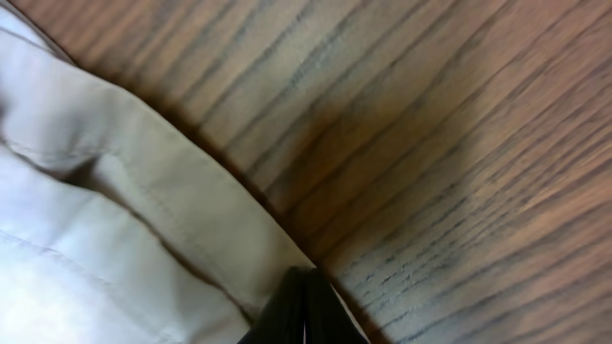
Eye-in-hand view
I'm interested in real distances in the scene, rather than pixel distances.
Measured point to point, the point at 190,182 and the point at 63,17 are 2.5 inches apart.
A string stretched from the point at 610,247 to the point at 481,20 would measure 3.1 inches.
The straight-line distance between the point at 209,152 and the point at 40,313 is 3.5 inches.
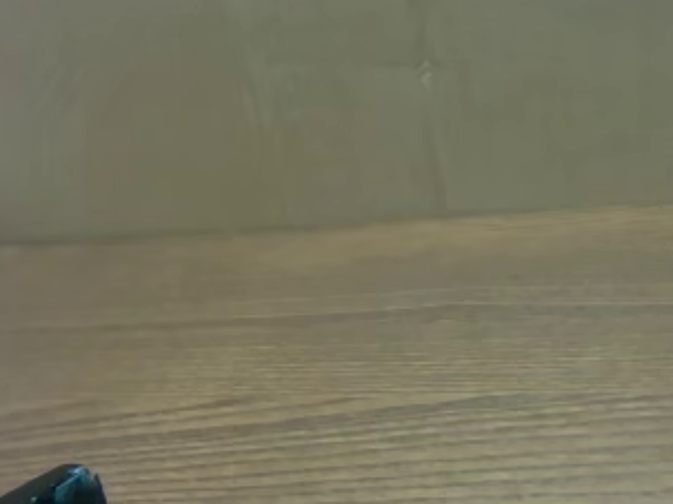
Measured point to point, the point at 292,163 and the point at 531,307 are 10.9 inches apart.
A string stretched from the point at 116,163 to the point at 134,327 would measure 8.1 inches.
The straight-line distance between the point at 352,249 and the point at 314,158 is 3.7 inches.
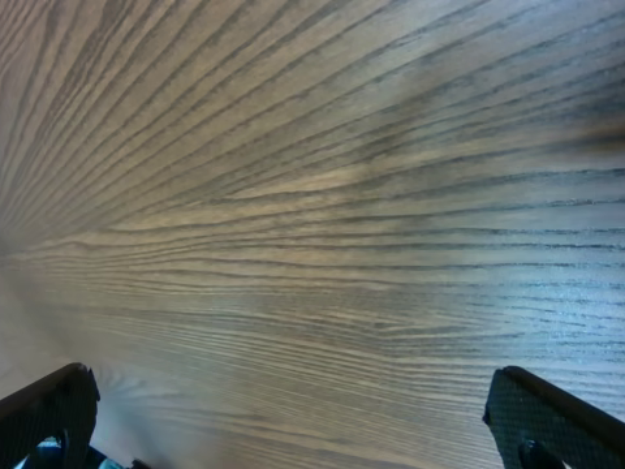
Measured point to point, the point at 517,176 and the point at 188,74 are 5.4 inches apart.
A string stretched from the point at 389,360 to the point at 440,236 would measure 2.9 inches.
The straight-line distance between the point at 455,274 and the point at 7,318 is 30.6 inches.
